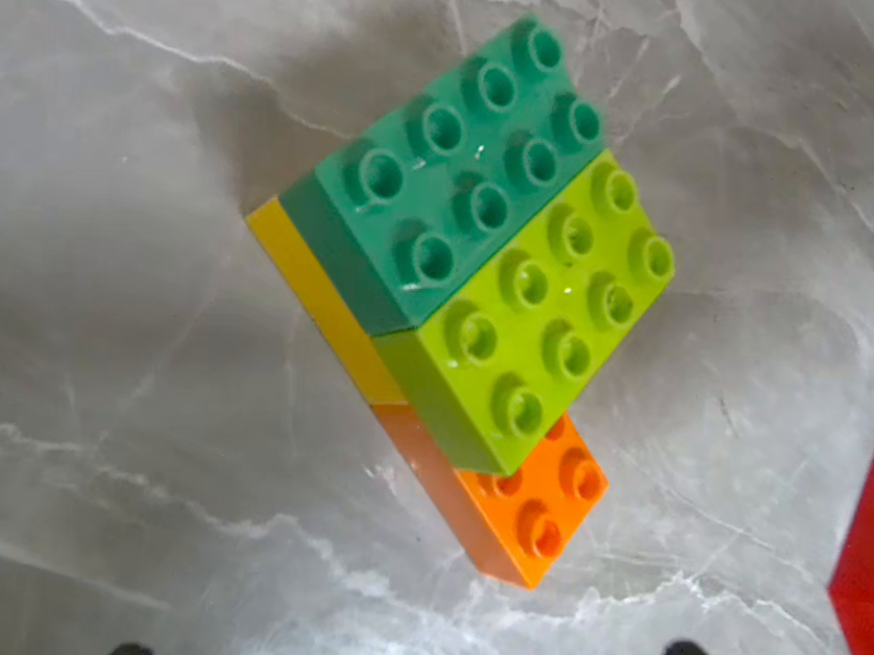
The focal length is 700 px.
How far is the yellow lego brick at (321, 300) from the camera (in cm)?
14.1
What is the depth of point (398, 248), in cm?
12.4
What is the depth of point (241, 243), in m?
0.150
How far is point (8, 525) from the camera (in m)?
0.122
